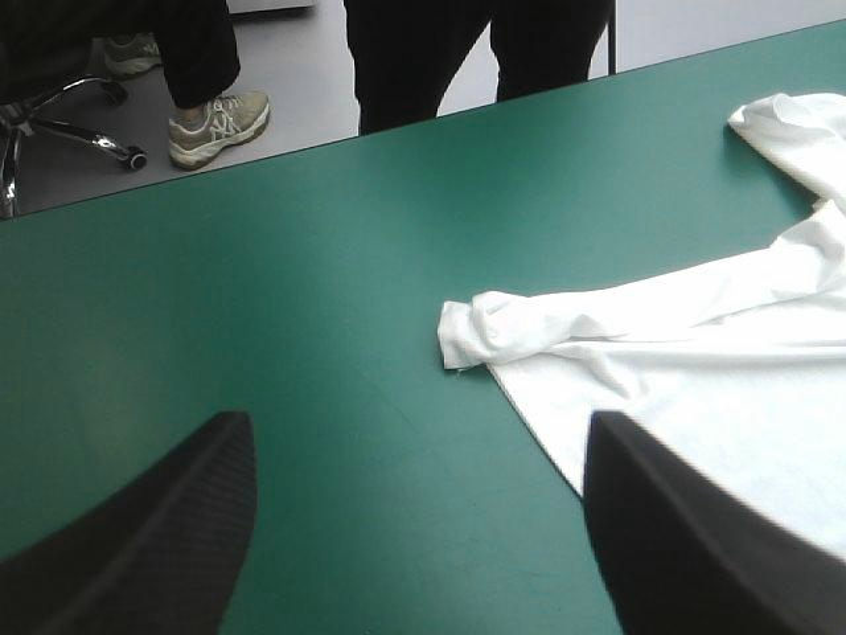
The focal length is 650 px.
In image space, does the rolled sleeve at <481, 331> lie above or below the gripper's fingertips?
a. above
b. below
a
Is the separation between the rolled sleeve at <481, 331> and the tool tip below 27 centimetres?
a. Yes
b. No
b
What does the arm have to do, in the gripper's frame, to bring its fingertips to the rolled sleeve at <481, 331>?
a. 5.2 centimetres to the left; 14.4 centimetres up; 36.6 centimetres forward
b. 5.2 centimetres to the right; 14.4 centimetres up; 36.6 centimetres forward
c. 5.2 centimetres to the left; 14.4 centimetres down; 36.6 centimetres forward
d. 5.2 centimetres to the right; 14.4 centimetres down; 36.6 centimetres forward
d
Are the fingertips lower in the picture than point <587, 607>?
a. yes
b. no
b
